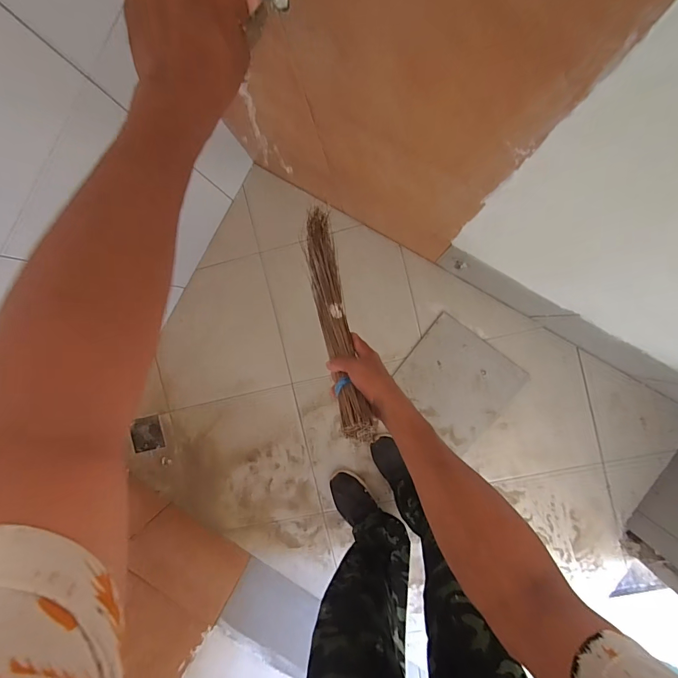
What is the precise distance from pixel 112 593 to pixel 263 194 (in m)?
1.176

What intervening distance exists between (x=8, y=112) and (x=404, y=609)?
1274 millimetres

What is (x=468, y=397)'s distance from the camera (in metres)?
1.172

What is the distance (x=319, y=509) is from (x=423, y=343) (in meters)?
0.643

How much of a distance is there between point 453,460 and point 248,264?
1000mm

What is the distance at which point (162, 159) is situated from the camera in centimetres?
26.0

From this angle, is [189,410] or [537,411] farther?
[189,410]

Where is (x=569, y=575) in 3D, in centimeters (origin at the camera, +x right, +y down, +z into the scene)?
(71.9, 73.7, 117.7)

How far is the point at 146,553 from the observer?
109.4cm

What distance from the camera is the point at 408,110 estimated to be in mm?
448

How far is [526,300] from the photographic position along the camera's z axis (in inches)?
43.32

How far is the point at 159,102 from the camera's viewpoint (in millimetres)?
262

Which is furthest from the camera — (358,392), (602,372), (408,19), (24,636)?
(602,372)

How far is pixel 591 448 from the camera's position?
3.797 ft

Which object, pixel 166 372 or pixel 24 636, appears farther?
pixel 166 372

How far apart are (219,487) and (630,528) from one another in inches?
51.40

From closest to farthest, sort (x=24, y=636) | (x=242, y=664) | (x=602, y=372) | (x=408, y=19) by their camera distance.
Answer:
1. (x=24, y=636)
2. (x=408, y=19)
3. (x=242, y=664)
4. (x=602, y=372)

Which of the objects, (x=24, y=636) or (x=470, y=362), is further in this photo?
(x=470, y=362)

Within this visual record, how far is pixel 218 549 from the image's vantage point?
1.284 m

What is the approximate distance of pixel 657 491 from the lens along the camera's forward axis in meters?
1.112

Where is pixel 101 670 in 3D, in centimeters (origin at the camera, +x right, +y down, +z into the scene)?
(-9.5, 13.2, 15.1)

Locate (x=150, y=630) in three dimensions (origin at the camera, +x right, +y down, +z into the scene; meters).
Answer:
(-0.437, 0.676, 0.875)

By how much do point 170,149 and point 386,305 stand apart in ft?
3.127
